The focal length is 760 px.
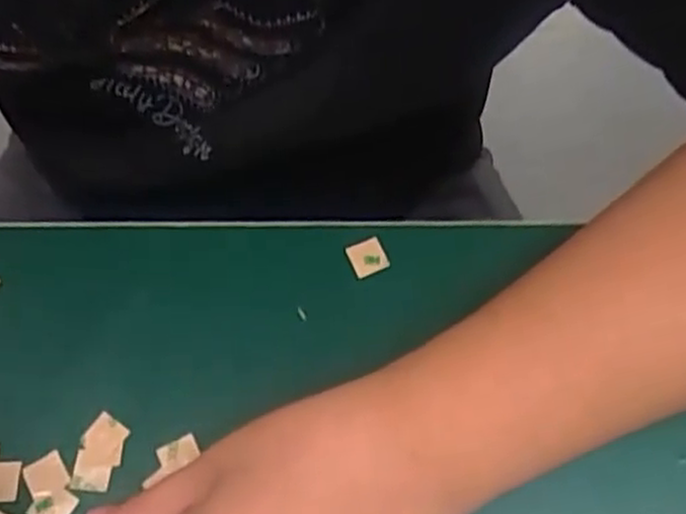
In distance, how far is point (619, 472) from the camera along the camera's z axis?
300 mm

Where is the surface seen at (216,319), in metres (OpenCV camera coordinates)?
(-0.055, 0.027, 0.335)

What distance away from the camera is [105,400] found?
1.053ft

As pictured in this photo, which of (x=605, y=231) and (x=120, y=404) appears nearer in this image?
(x=605, y=231)

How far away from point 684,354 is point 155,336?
0.21m

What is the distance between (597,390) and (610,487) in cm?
6.4

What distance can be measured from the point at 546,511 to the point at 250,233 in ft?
0.56

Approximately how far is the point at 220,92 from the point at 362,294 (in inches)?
4.65

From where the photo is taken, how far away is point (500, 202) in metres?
0.61

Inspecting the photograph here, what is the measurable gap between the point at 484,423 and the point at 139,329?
0.512 feet

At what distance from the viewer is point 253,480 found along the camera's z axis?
0.24m

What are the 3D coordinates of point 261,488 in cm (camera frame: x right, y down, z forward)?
(-2.5, 7.2, 23.9)

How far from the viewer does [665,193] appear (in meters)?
0.28

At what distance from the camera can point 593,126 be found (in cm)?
54.5

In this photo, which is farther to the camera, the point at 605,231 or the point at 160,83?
the point at 160,83

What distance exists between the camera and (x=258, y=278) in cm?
34.1

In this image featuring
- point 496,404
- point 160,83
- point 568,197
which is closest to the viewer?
point 496,404

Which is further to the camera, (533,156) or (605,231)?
(533,156)

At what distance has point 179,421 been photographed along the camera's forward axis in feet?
1.04

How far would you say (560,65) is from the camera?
557mm

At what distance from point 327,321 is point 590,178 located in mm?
302

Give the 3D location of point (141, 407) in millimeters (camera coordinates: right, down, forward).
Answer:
(-84, 62, 320)

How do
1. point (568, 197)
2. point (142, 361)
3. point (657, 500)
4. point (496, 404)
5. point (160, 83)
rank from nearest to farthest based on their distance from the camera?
1. point (496, 404)
2. point (657, 500)
3. point (142, 361)
4. point (160, 83)
5. point (568, 197)
